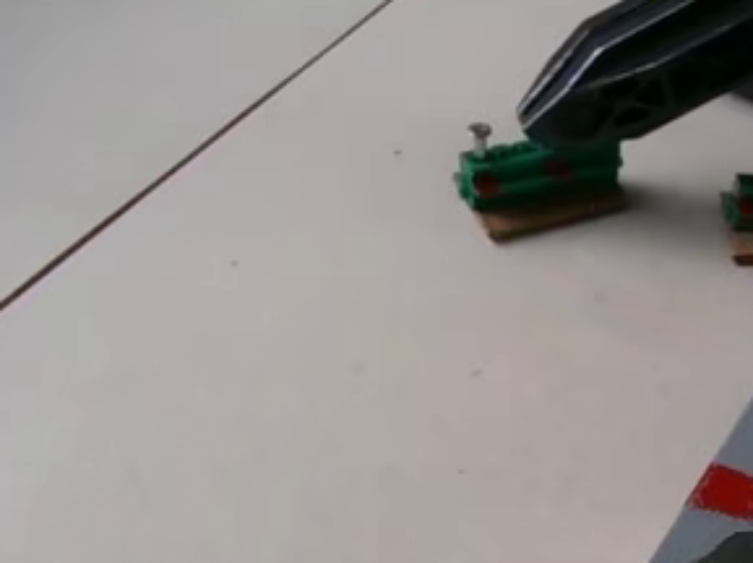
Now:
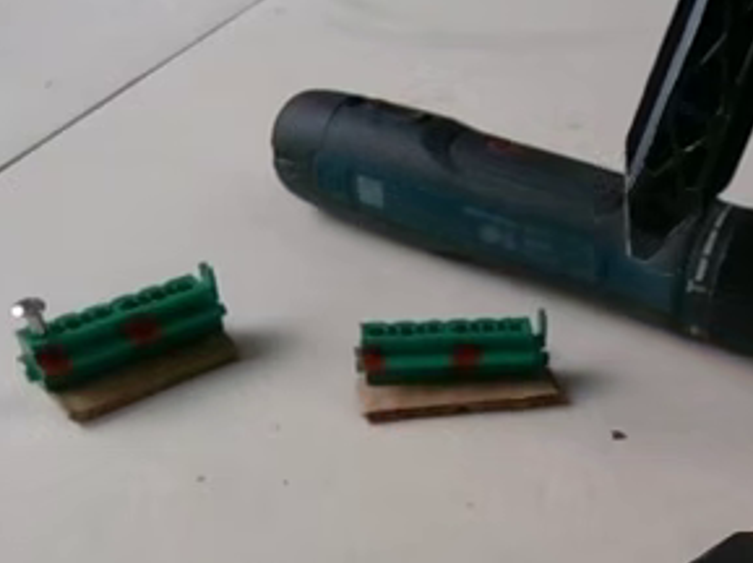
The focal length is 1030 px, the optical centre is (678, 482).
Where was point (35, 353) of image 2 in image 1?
[473, 174]
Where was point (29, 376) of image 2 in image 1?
[462, 194]
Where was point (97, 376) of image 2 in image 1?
[516, 203]
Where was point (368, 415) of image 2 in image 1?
[736, 258]
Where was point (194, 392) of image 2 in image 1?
[587, 224]
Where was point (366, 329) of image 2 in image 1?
[741, 180]
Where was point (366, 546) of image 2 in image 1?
[752, 370]
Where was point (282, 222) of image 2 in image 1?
hidden
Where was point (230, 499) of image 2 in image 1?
[634, 319]
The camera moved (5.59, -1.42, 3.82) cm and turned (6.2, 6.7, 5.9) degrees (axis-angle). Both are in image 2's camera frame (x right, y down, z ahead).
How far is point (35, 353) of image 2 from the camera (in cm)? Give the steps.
In image 1: (473, 174)
Lens distortion: too large to triangulate
Depth ≈ 23.6 cm
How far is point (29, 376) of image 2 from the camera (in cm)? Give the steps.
In image 1: (462, 194)
Lens distortion: too large to triangulate
Depth ≈ 24.2 cm
